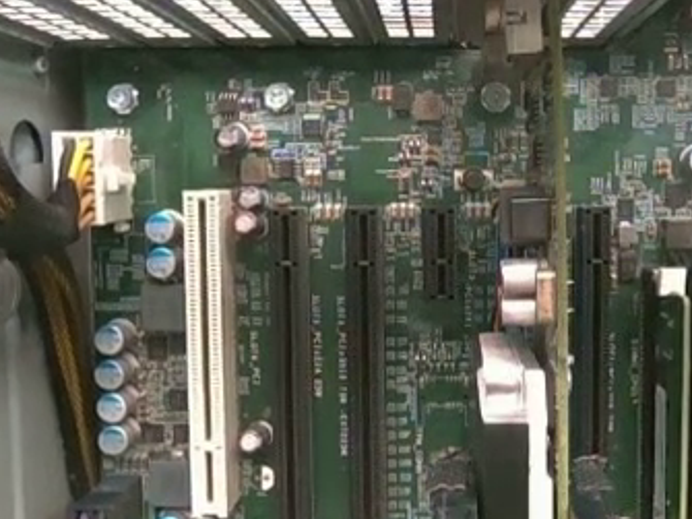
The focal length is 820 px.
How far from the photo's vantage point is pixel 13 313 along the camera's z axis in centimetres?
20.7

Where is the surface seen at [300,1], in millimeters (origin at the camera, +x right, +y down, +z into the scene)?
(-9, -52, 166)

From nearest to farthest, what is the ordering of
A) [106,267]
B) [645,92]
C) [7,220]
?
[7,220], [645,92], [106,267]

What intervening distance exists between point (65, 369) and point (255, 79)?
91mm

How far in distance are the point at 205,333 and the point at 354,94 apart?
75 millimetres

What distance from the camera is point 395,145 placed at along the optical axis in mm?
221

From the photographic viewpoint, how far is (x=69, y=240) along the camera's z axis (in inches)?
7.20

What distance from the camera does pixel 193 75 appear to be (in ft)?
0.741

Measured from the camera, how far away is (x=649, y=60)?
0.210 m

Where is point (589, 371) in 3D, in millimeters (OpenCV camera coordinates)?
(66, 31, 216)

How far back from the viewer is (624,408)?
21.8 cm

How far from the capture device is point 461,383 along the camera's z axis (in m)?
0.224

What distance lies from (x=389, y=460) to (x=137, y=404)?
0.071 meters

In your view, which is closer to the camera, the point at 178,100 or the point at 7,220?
the point at 7,220

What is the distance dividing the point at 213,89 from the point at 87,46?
0.033 m

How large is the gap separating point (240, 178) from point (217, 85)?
1.01 inches

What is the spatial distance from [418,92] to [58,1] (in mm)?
90

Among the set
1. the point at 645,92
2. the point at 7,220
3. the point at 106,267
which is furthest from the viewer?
the point at 106,267

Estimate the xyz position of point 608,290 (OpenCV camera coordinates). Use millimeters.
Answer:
(71, 9, 214)

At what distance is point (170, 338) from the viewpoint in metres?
0.232

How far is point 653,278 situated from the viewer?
201 mm

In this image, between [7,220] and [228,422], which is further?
[228,422]

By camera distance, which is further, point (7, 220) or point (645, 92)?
point (645, 92)
